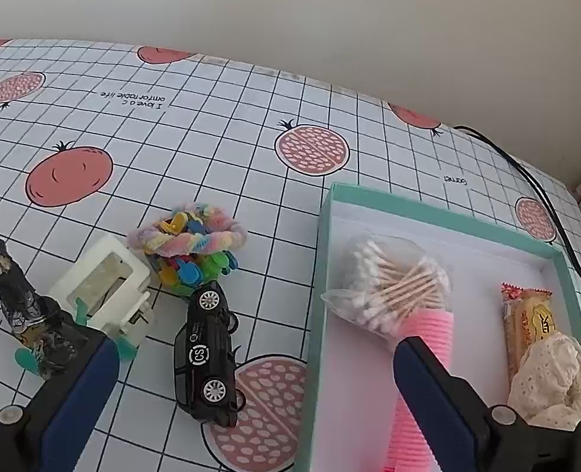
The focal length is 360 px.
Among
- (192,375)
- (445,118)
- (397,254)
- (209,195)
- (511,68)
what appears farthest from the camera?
(445,118)

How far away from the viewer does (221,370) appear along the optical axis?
0.156m

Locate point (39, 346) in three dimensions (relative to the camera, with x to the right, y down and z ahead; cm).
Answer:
(-10.5, 4.7, 12.2)

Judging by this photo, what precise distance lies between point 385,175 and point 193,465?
0.263 metres

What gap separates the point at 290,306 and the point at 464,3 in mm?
407

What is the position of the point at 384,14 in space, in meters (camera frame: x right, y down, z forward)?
(0.121, -0.267, 0.372)

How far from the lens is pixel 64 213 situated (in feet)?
0.701

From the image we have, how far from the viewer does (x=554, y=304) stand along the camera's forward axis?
0.257 m

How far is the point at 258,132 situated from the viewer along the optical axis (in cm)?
30.4

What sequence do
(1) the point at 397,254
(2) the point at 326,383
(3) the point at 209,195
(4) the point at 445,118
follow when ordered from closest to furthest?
(2) the point at 326,383
(1) the point at 397,254
(3) the point at 209,195
(4) the point at 445,118

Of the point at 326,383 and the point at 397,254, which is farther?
the point at 397,254

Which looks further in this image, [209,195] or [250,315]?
[209,195]

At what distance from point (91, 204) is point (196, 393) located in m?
0.155

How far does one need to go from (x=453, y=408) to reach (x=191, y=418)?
0.135 meters

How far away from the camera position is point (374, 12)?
14.66 inches

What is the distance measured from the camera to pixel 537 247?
26.7 cm

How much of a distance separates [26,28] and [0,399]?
1.869 ft

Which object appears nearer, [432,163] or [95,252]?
[95,252]

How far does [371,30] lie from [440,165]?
195 mm

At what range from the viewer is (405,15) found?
368mm

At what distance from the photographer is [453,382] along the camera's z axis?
8.5 cm

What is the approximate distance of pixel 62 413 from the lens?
2.48 inches

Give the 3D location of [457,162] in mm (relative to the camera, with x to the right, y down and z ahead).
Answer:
(179, -78, 352)
